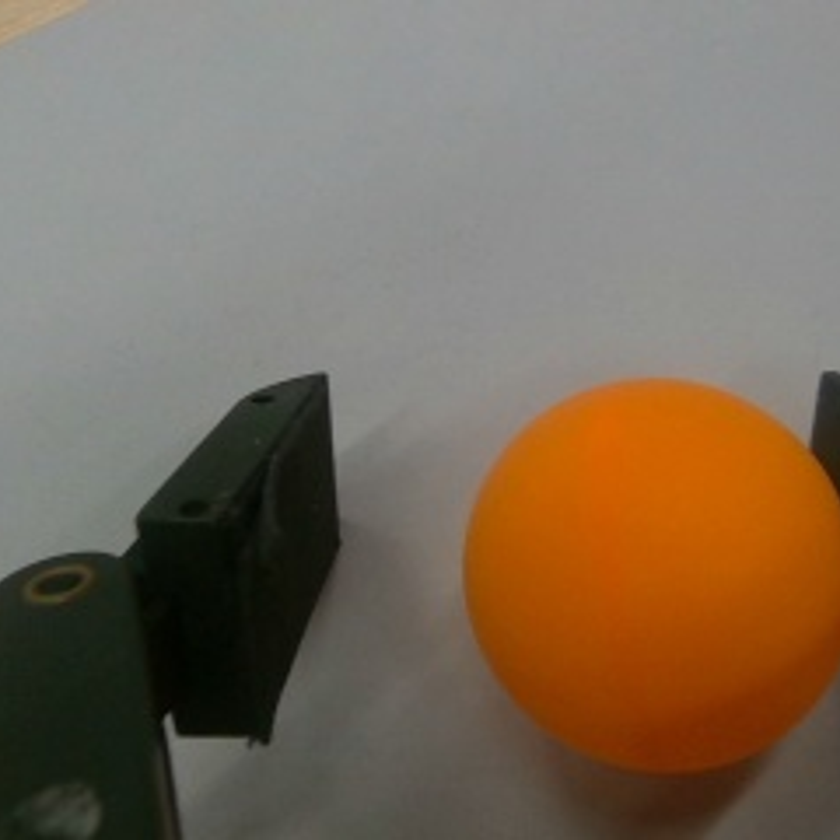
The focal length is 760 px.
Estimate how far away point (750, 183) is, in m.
0.136
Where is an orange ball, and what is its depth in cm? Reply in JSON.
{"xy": [663, 575], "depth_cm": 6.8}
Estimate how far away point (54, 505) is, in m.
0.111
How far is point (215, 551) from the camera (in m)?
0.062
